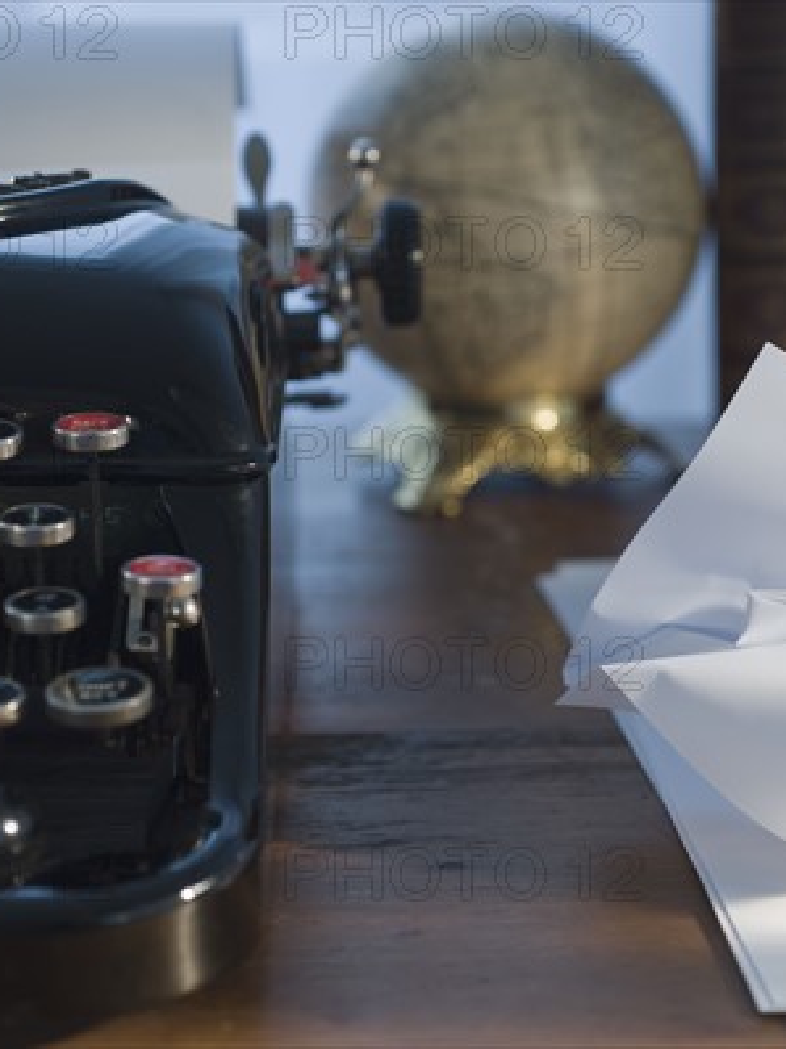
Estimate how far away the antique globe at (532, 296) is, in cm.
97.0
